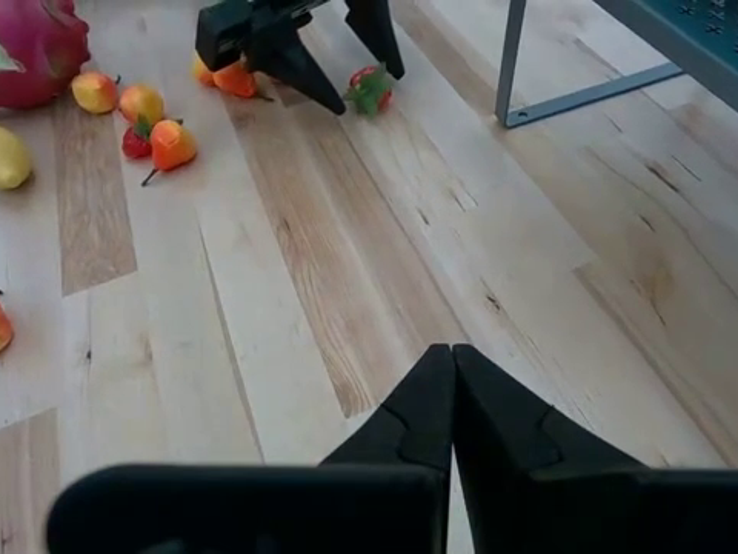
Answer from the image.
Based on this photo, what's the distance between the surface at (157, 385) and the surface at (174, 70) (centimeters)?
30.9
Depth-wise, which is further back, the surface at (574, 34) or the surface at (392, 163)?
surface at (574, 34)
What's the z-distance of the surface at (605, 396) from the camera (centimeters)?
24.5
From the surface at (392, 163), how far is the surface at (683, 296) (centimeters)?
20.7
